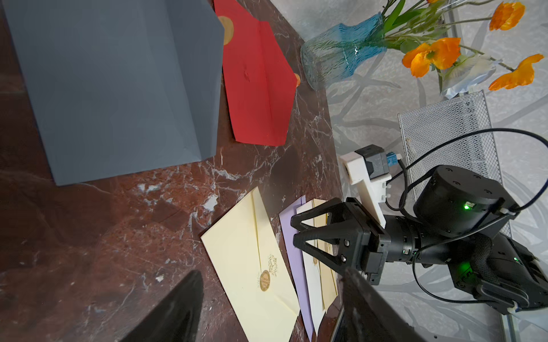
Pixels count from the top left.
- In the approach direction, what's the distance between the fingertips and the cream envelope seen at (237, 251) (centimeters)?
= 10.4
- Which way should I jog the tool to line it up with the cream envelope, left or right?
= left
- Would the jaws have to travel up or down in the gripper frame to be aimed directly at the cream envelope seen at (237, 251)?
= down
